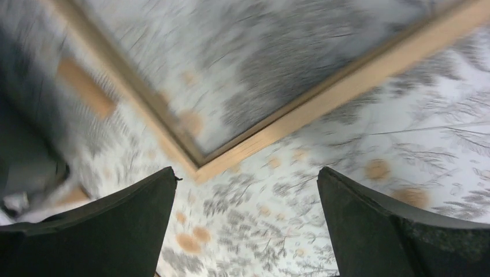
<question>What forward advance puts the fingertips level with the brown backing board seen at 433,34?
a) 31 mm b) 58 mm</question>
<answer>b) 58 mm</answer>
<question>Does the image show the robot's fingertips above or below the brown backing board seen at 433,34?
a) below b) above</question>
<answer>a) below</answer>
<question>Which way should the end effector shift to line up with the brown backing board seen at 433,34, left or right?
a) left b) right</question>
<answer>b) right</answer>
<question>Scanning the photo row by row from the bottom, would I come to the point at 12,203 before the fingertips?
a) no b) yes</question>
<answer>b) yes</answer>
